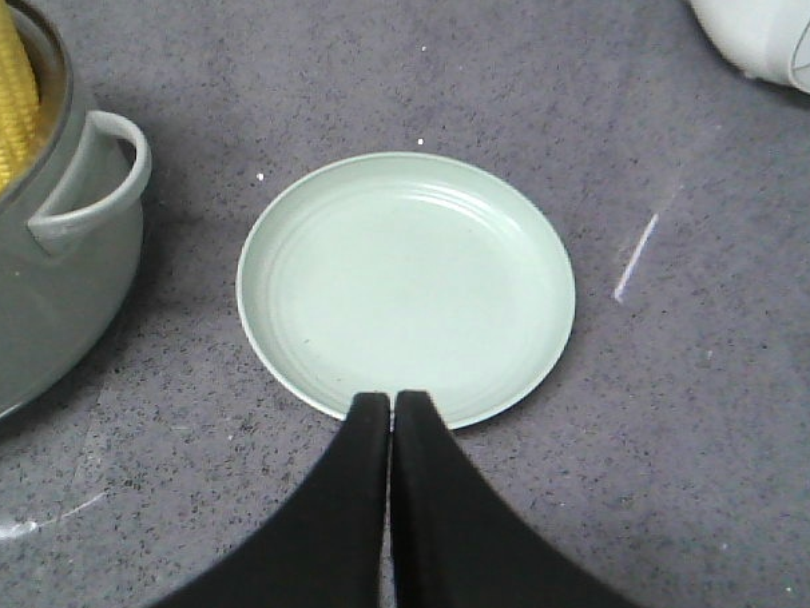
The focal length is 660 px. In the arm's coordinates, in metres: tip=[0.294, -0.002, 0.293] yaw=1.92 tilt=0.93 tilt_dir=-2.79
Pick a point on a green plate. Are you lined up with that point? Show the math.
Green plate: pixel (408, 270)
Going straight down, the gripper lands at: (382, 602)
Offset right in the picture ≈ 0.012 m
Offset up in the picture ≈ 0.185 m
Picture right, in the arm's axes = (cos(yaw), sin(yaw)) = (cos(1.92), sin(1.92)) = (-0.342, 0.940)
Picture up, in the arm's axes = (-sin(yaw), cos(yaw)) = (-0.940, -0.342)
Move = offset right * picture right + offset up * picture up = 0.012 * (-0.342, 0.940) + 0.185 * (-0.940, -0.342) = (-0.178, -0.052) m
Goal = tip + move = (0.294, -0.002) + (-0.178, -0.052) = (0.116, -0.054) m
Distance to move = sqrt((-0.178)^2 + (-0.052)^2) = 0.185 m
Lined up (within 0.02 m)? 0.185 >= 0.02, so no
